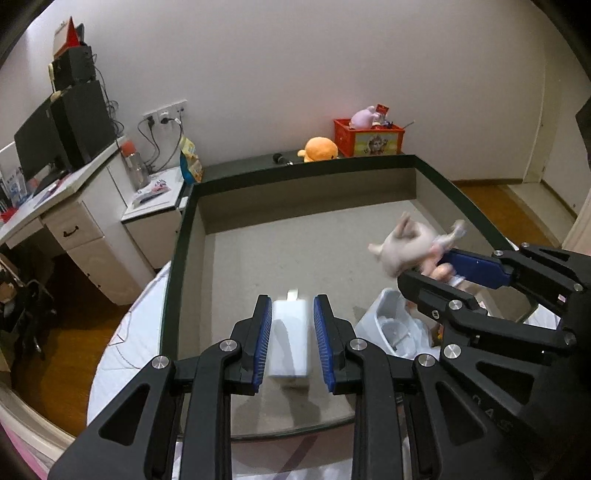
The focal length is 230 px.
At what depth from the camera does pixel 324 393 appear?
12.8cm

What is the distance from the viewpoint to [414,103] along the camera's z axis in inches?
40.86

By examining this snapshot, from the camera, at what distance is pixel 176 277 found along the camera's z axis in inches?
5.95

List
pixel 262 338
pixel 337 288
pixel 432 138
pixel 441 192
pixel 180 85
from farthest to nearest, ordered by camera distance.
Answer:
pixel 432 138
pixel 180 85
pixel 441 192
pixel 337 288
pixel 262 338

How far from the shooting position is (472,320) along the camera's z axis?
0.220 ft

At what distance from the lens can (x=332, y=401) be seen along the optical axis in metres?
0.12

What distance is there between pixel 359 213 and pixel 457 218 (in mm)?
115

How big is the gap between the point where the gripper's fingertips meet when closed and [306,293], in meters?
0.06

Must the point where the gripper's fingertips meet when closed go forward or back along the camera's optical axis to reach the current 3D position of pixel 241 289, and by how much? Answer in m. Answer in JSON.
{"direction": "forward", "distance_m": 0.063}

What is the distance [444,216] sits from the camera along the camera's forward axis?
0.704ft

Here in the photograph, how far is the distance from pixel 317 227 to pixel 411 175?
0.15 meters

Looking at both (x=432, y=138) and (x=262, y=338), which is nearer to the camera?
(x=262, y=338)

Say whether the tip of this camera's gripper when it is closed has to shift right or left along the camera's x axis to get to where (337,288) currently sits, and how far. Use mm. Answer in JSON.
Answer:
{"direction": "right", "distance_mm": 40}

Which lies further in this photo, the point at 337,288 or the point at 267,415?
the point at 337,288

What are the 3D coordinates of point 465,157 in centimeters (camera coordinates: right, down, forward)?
(144.7, -70.4, 136.2)

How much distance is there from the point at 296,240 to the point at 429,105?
1.49 metres

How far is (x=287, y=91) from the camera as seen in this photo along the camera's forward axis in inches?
36.66

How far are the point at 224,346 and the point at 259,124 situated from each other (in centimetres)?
115.6

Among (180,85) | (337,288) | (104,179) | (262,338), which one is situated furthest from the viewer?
(180,85)

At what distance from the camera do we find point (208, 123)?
966mm

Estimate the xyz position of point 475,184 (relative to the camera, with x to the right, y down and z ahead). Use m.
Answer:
(1.747, -0.556, 1.570)

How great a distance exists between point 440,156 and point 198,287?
1786 mm

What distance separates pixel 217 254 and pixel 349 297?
0.443 ft

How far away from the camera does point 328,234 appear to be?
23.4 cm

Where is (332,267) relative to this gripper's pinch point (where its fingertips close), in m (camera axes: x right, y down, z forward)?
(0.038, -0.013, 0.073)

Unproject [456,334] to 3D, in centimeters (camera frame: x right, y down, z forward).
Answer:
(6.8, 3.7, 6.9)

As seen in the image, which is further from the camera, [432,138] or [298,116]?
[432,138]
